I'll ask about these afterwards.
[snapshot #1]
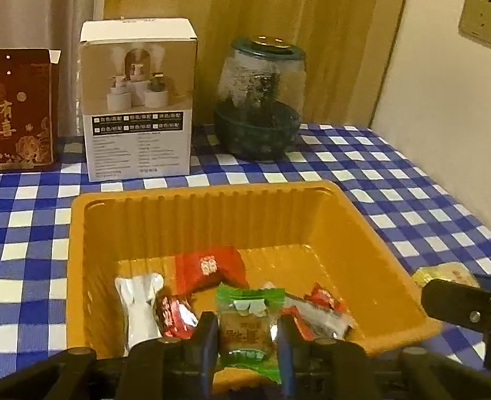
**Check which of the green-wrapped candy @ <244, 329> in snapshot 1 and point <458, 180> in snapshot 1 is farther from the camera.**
Given the green-wrapped candy @ <244, 329> in snapshot 1 and point <458, 180> in snapshot 1, the farther one from the lens is point <458, 180> in snapshot 1.

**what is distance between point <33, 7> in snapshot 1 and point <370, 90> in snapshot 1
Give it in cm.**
Measured point to point, point <33, 7> in snapshot 1 and point <370, 90> in snapshot 1 are 109.3 cm apart.

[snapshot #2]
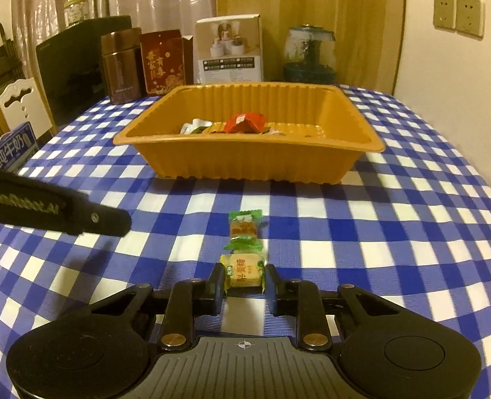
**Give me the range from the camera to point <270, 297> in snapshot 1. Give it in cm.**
Point <270, 297> in snapshot 1 is at a depth of 16.4 cm.

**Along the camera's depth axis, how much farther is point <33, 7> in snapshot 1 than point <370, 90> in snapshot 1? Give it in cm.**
Compared with point <370, 90> in snapshot 1, point <33, 7> in snapshot 1 is farther from the lens by 37.9 cm.

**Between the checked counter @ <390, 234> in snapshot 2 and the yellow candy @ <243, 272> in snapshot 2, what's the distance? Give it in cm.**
Measured in 3D, the distance from the checked counter @ <390, 234> in snapshot 2 to the yellow candy @ <243, 272> in snapshot 2 is 15.2 cm.

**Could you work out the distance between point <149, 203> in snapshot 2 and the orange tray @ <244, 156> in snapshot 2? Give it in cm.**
Taking depth into account, point <149, 203> in snapshot 2 and the orange tray @ <244, 156> in snapshot 2 are 11.2 cm apart.

